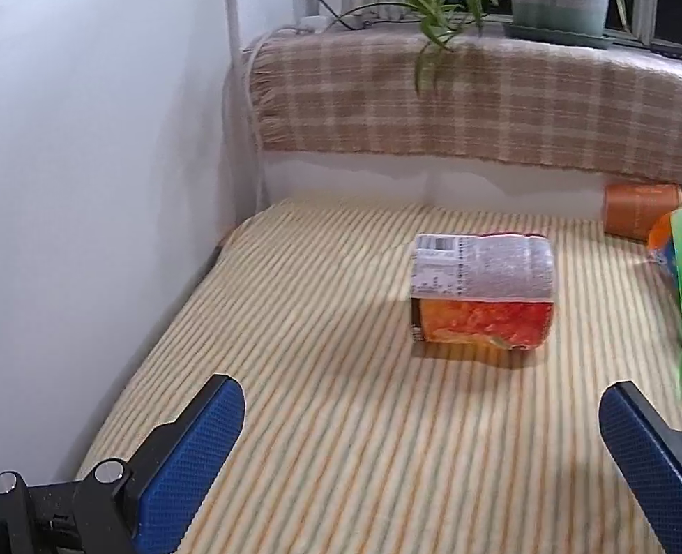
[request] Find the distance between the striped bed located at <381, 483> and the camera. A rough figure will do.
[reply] 232mm.
